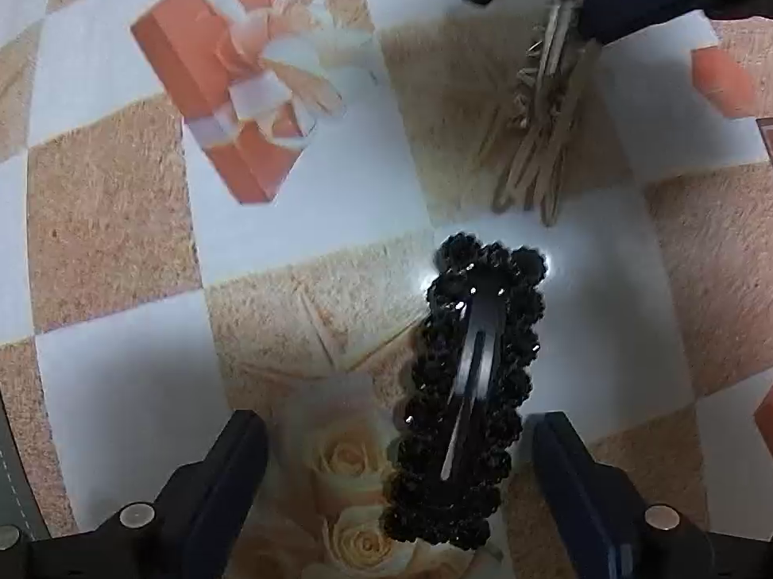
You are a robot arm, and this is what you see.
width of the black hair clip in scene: 27 mm.
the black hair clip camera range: 118 mm.
